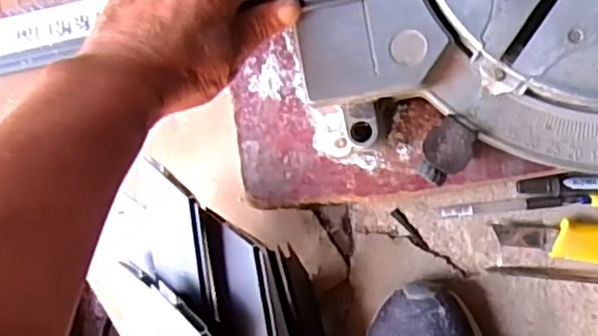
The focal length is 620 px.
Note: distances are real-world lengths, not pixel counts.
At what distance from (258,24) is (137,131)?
0.392 feet

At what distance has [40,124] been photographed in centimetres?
31.5

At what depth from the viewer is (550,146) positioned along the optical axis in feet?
1.373

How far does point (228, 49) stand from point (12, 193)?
163mm

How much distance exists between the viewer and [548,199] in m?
0.491

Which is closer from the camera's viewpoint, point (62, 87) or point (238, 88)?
point (62, 87)

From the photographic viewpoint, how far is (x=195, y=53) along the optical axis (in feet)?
1.242

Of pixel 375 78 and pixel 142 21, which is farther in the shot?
pixel 375 78

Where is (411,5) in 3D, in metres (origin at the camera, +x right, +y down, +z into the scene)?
(0.079, -0.114, 0.416)

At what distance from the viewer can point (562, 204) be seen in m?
0.491

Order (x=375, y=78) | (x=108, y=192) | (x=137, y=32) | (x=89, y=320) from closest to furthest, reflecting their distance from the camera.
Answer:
(x=108, y=192)
(x=137, y=32)
(x=375, y=78)
(x=89, y=320)

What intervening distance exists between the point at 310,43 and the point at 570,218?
257mm

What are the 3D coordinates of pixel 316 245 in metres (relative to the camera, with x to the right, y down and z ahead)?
(0.017, 0.065, 0.541)

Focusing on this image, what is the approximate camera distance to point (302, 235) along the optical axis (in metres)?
0.541

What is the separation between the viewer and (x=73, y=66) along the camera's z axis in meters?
0.349

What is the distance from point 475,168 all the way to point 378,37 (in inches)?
5.39

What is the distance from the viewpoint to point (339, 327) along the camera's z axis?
0.535 meters

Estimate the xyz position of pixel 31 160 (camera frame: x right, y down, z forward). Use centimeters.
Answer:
(-12.2, -0.5, 30.0)

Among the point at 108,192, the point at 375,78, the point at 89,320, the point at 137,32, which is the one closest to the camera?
the point at 108,192

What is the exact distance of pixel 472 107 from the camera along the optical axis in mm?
428

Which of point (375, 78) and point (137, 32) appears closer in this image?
point (137, 32)

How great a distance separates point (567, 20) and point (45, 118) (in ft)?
1.062

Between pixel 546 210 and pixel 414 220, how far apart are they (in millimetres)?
110
